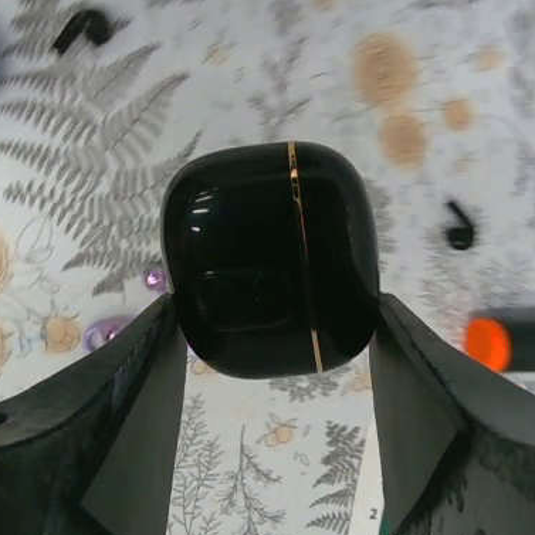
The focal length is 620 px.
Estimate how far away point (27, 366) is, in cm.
30.3
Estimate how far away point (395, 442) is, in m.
0.111
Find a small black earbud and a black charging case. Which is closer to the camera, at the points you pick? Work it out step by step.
Small black earbud: at (88, 23), depth ~ 28.8 cm
Black charging case: at (268, 224), depth ~ 12.0 cm
Comparison: 12.0 < 28.8
Closer to the camera: black charging case
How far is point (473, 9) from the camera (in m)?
0.357
